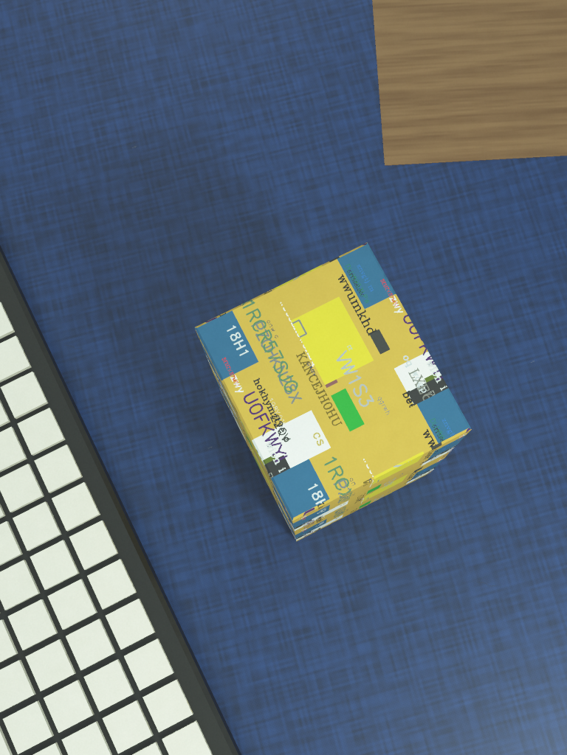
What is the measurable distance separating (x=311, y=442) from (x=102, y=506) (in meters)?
0.142

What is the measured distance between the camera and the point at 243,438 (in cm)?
47.4

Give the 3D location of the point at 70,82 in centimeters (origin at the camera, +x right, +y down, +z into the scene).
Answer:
(-10.8, -14.9, 51.6)

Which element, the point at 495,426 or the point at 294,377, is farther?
the point at 495,426

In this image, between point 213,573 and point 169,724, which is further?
point 213,573

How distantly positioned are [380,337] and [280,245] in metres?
0.150

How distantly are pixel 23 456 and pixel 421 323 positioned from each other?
0.638 feet

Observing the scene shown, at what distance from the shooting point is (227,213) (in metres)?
0.498

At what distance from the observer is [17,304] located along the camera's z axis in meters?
0.476

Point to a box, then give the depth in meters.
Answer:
[332,390], 0.354 meters

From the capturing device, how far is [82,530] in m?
0.450

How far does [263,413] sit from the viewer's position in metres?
0.353

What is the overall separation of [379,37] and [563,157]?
0.111 meters

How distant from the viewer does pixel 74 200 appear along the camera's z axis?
1.646 ft

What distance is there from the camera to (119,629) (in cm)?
44.0

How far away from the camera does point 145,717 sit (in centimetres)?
43.4

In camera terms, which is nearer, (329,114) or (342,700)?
(342,700)

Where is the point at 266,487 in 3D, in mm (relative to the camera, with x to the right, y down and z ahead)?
(-8, 51, 469)
